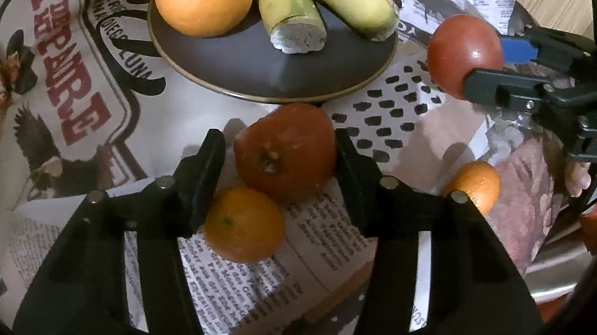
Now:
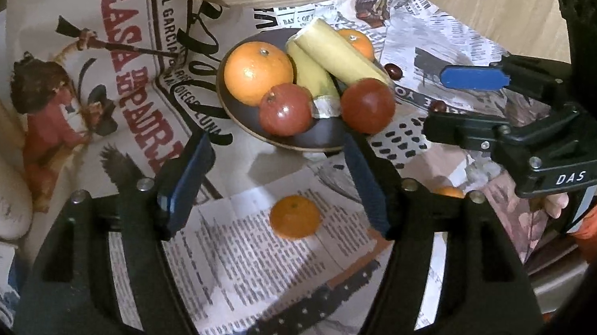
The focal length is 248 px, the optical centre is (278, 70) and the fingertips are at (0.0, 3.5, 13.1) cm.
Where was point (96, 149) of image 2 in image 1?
[12, 114]
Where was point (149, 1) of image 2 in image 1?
out of view
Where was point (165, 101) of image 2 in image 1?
[88, 40]
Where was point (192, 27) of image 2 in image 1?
out of view
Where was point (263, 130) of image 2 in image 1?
[207, 74]
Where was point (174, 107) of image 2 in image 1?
[96, 46]
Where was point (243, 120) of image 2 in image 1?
[179, 58]
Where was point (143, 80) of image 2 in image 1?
[63, 15]
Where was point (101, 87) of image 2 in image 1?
[19, 32]
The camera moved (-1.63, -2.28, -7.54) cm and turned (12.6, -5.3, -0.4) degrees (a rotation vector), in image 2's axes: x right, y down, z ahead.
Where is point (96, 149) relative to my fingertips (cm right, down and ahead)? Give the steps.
Same point in image 1: (12, 114)
Lens distortion: too large to triangulate
Depth by eye ≈ 18.6 cm
Right of the camera ≈ -17.9 cm
Down from the camera ≈ 7.8 cm
From the fingertips = (right, down, depth) − fingertips = (-17.9, 7.8, 18.6) − (0.0, 3.5, 13.1) = (-17.9, 4.3, 5.5) cm
Between the fingers? no
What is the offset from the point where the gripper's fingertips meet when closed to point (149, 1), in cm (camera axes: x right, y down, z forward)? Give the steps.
Same point in image 1: out of view, so can't triangulate
Depth by eye ≈ 21.8 cm
Right of the camera ≈ -12.9 cm
Down from the camera ≈ -7.0 cm
From the fingertips = (right, down, depth) − fingertips = (-12.9, -7.0, 21.8) − (0.0, 3.5, 13.1) = (-12.9, -10.5, 8.7) cm
Between the fingers? no
